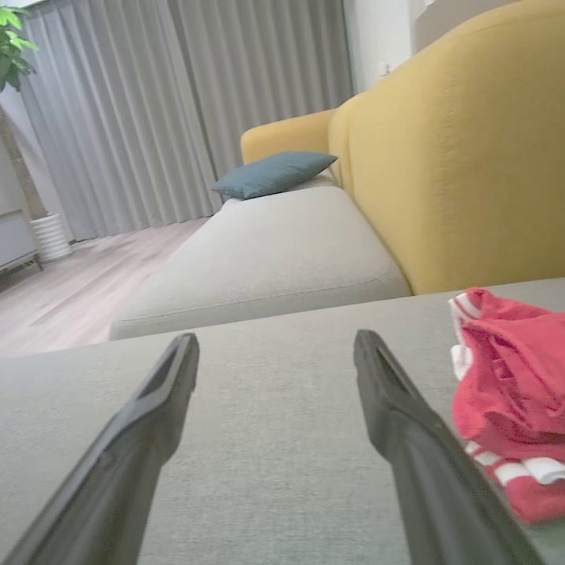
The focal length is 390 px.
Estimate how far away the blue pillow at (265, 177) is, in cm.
176.9
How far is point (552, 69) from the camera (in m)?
0.438
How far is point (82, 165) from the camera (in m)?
3.703
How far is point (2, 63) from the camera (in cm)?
284.1
